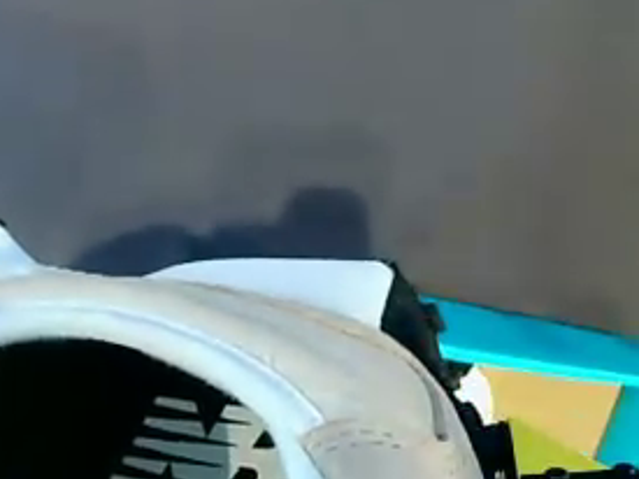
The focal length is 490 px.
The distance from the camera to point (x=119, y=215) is 41.6 cm.
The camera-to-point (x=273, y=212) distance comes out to 40.9 cm.
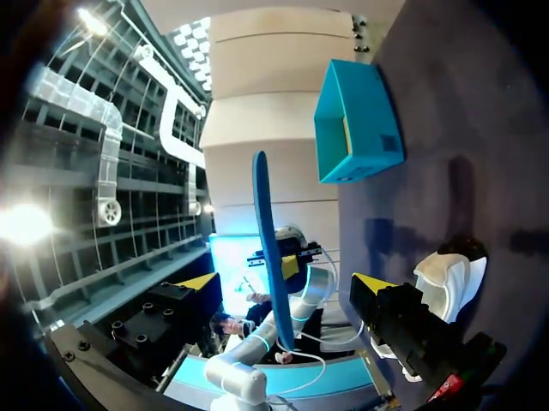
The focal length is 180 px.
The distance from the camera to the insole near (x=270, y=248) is 18.8 cm.
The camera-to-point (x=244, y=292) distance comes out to 181.0 cm.
